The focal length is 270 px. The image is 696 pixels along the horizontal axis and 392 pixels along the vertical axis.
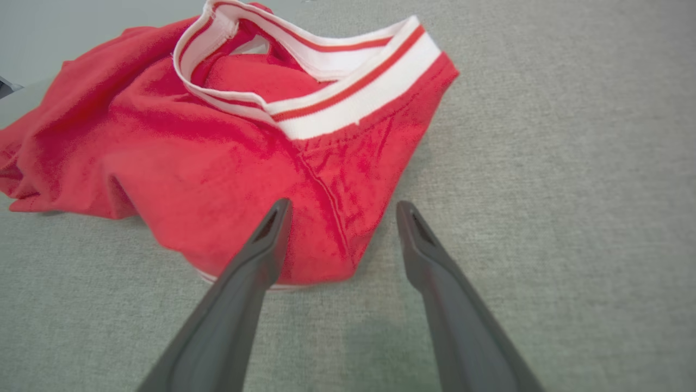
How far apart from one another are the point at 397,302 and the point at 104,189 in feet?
0.559

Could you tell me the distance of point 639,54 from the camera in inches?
6.23

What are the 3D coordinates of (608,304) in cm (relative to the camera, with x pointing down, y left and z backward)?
(4.6, -10.9, -10.4)

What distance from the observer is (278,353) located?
121mm

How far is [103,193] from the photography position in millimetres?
147

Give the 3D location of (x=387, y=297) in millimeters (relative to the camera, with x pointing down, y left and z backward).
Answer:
(48, -19, -121)

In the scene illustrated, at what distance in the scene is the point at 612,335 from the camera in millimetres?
100

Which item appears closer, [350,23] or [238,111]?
[238,111]

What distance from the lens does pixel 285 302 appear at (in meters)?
0.129

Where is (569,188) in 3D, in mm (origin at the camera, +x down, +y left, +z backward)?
(-2, -110, -127)

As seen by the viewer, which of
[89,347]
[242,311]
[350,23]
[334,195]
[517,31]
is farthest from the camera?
[350,23]

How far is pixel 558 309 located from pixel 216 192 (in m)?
0.162

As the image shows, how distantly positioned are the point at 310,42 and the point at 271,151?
74 mm

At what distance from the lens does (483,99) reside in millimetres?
162

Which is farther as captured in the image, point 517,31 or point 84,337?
point 517,31

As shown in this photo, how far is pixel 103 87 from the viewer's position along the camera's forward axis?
16.0 cm

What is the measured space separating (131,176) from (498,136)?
0.196m

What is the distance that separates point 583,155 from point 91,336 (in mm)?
288

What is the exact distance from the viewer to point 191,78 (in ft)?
0.530

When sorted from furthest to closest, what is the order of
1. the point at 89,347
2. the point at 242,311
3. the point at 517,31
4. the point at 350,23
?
the point at 350,23 > the point at 517,31 > the point at 89,347 > the point at 242,311

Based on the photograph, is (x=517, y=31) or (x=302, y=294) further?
(x=517, y=31)

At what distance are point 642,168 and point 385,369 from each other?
0.518ft

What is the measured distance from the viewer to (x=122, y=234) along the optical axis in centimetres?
17.0
